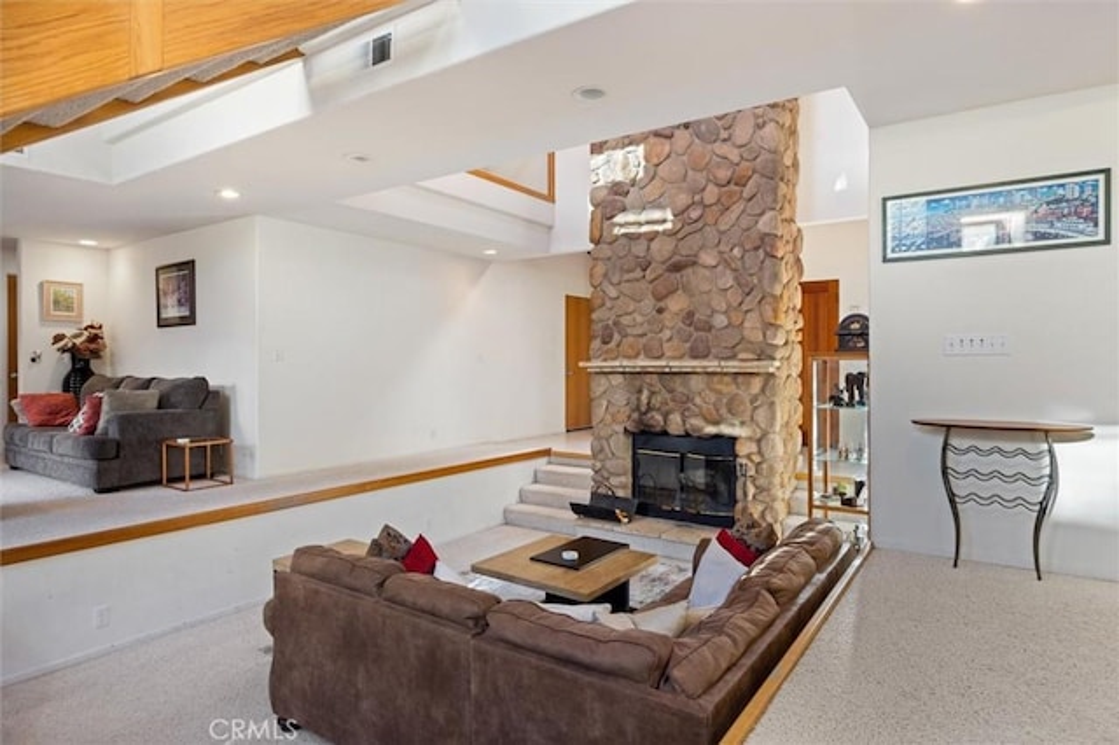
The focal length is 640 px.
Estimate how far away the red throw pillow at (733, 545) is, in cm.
264.8
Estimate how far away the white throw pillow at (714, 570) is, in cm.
250.4
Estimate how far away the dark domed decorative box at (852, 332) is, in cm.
376.0
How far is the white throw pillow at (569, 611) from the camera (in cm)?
202.1
